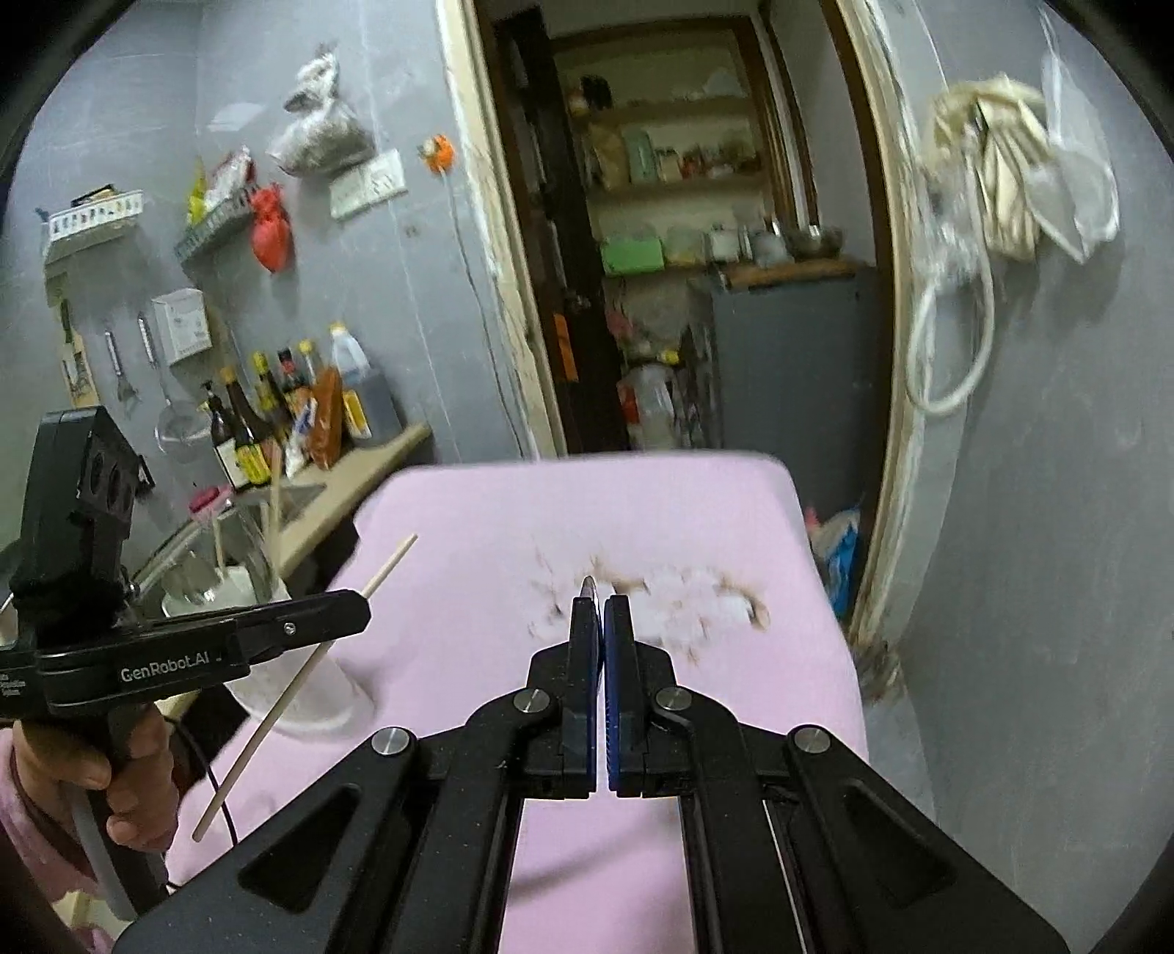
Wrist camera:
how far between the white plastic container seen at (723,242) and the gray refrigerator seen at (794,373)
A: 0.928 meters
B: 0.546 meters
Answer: A: 0.928 meters
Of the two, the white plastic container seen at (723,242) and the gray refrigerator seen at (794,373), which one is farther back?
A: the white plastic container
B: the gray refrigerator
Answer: A: the white plastic container
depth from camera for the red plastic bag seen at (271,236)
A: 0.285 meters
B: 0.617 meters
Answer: B: 0.617 meters
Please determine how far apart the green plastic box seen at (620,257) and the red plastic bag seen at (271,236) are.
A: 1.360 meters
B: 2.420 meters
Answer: A: 1.360 meters
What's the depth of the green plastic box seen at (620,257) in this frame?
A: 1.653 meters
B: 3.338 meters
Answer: A: 1.653 meters
